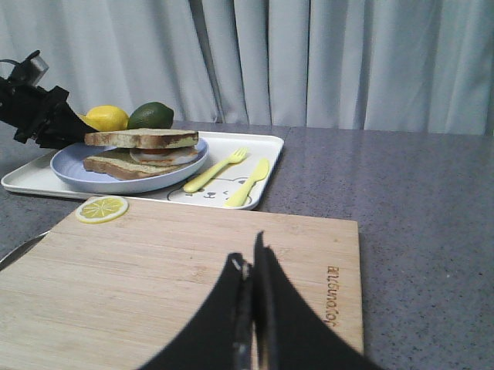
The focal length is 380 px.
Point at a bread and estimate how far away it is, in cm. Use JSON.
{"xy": [137, 138], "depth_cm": 51.1}
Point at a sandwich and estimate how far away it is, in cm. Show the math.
Location: (144, 153)
Edge pixels: (89, 156), (198, 152)
Size in pixels = sqrt((198 - 89)^2 + (156 - 152)^2) = 109 px
True size: about 16.2 cm
Depth = focal length * true size / size in pixels = 380 * 16.2 / 109 = 56.5 cm
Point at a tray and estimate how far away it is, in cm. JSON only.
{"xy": [35, 177], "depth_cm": 57.5}
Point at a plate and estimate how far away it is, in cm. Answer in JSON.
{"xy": [65, 163], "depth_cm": 55.5}
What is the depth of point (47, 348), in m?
0.277
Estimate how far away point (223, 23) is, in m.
0.711
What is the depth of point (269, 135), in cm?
73.1
